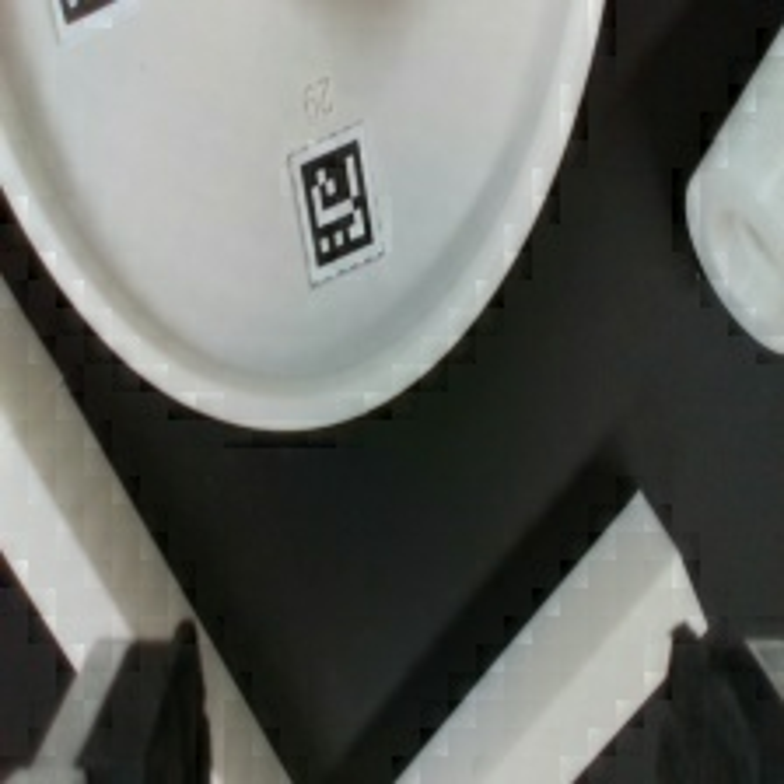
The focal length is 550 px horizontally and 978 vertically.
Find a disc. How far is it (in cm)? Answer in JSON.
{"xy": [278, 215], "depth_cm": 18.4}
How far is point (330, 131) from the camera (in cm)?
18.0
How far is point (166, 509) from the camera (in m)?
0.205
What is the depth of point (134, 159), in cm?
17.8
